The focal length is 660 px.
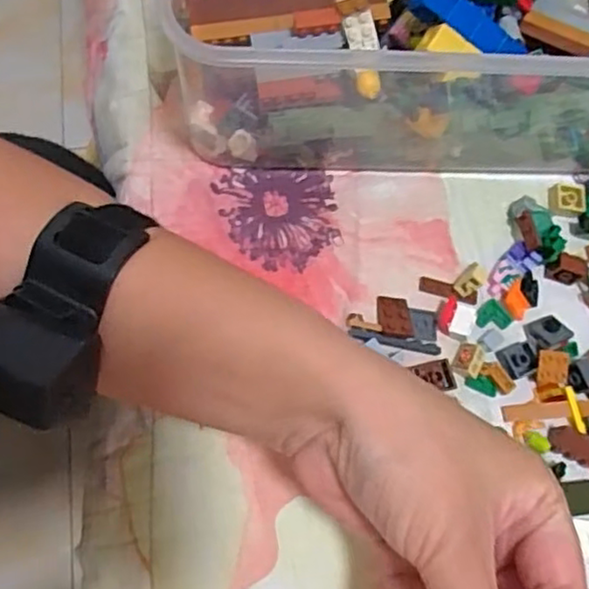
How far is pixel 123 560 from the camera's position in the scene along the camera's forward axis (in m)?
0.329

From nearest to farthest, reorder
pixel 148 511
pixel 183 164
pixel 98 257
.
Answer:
pixel 98 257, pixel 148 511, pixel 183 164

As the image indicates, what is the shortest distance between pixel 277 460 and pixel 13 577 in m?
0.560

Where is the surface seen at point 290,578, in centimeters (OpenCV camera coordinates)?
(-0.3, 13.0, 32.1)

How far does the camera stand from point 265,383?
24.4 cm

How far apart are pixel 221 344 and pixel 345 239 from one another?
0.463 ft

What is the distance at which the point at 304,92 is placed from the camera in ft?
1.177

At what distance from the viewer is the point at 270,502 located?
1.077 ft

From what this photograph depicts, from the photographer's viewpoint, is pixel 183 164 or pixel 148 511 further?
pixel 183 164

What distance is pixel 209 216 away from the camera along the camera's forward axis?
0.360 meters

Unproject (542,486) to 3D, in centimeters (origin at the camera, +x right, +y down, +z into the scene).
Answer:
(8.4, 6.5, 24.2)

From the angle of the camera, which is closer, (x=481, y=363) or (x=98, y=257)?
(x=98, y=257)

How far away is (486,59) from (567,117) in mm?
132

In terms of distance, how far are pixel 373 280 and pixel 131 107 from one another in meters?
0.174

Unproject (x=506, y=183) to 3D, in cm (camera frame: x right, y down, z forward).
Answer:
(12.4, -6.7, 39.7)

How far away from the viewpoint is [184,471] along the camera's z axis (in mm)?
329

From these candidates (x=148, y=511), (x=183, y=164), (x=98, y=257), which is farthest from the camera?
(x=183, y=164)

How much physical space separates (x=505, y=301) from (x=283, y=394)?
0.173 meters

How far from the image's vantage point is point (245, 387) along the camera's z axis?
0.247m

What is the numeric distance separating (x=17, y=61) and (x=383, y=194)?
0.746m

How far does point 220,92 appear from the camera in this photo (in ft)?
1.225

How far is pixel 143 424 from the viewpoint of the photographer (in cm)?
33.3
